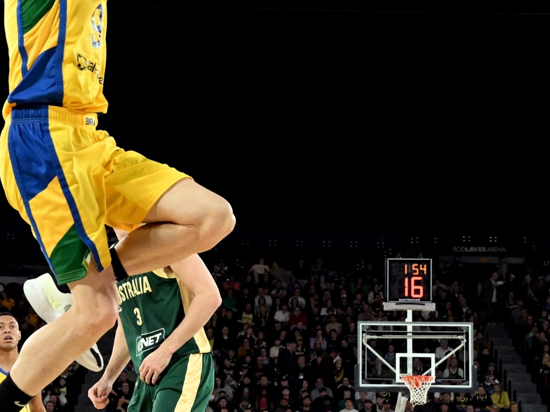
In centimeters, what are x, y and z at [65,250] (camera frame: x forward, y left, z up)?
(422, 74, -16)

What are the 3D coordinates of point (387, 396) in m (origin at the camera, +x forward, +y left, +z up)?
(23.53, -2.12, -3.63)

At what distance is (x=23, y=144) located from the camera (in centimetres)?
427

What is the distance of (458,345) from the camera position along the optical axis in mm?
20658

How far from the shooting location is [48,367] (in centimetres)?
432

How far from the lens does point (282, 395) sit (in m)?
22.2

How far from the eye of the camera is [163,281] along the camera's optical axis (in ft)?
19.8

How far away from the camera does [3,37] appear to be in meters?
22.5

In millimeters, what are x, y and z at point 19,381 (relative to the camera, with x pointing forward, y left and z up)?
(4352, 927, -639)

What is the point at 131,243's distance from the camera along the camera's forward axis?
14.8 ft

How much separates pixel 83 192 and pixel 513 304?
75.8 feet

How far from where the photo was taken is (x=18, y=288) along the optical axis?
83.7ft

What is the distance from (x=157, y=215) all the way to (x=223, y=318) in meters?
20.7

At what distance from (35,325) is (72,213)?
69.0 feet

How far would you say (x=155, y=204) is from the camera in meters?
4.41
